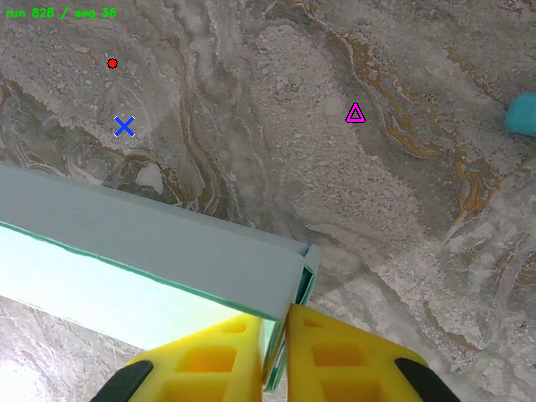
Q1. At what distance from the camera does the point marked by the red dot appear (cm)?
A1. About 22 centimeters

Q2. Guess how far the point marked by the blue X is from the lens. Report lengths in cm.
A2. About 22 centimeters

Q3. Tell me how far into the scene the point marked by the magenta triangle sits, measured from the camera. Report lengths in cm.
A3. About 19 centimeters

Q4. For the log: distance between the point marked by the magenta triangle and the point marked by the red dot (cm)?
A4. About 17 centimeters

